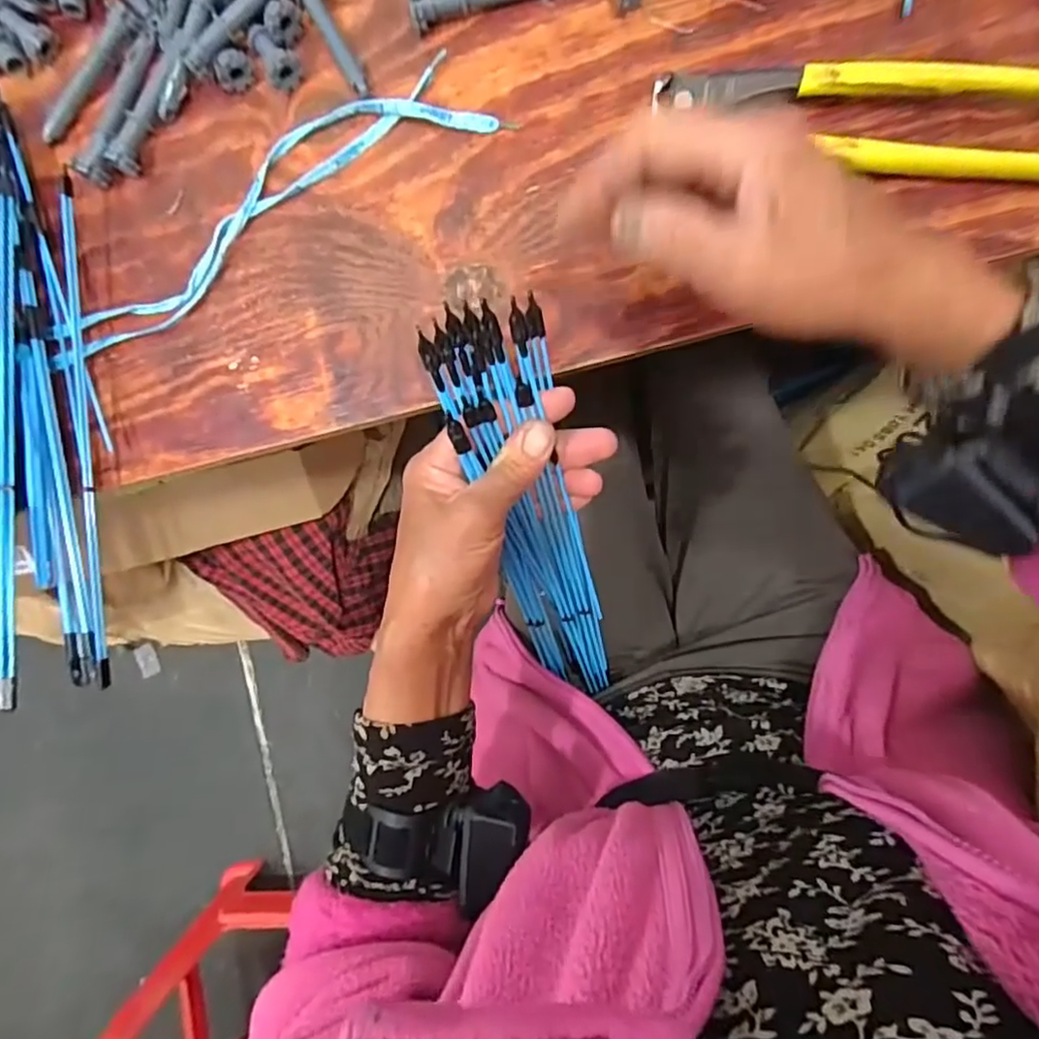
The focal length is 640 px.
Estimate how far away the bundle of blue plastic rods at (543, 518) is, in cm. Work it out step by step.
Opposite edges: (484, 300), (557, 676)
Physical size ≈ 24.1 cm
Apparent size = sqrt((557 - 484)^2 + (676 - 300)^2) = 383 px
Distance from the camera = focal length * physical size / apparent size = 640 * 24.1 / 383 = 40.3 cm
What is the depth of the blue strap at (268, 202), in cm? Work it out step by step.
Opposite edges: (84, 352), (483, 113)
Physical size ≈ 27.3 cm
Apparent size = sqrt((483 - 84)^2 + (352 - 113)^2) = 465 px
Distance from the camera = focal length * physical size / apparent size = 640 * 27.3 / 465 = 37.6 cm
